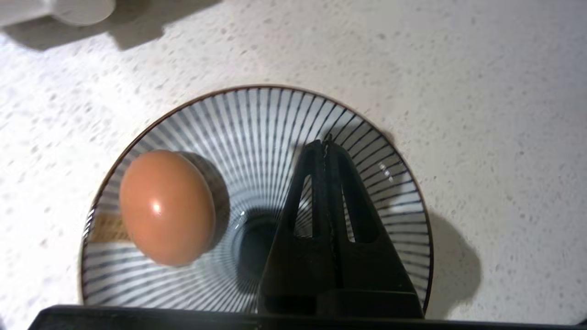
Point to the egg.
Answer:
(168,207)

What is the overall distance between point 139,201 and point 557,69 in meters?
0.316

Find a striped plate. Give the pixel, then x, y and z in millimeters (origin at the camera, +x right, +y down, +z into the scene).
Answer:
(390,151), at (57, -8, 175)

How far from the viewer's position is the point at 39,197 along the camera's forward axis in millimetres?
169

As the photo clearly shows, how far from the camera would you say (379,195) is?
17.6 cm

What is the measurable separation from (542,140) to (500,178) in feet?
0.167

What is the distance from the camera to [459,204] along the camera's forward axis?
0.680ft

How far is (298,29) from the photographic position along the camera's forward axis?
207mm

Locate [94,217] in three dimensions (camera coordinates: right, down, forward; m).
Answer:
(-0.101, 0.026, 0.148)

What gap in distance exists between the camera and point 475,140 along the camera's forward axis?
216 mm

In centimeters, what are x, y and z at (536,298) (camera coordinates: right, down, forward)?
(17.2, 9.4, 20.7)

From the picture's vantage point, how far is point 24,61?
0.177m

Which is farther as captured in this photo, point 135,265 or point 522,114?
point 522,114

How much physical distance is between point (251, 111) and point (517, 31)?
228 mm

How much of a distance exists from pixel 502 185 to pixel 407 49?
0.399ft

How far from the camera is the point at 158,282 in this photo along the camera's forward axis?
16.1 cm

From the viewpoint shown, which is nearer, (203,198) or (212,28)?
(203,198)

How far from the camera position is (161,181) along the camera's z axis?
13.6 centimetres
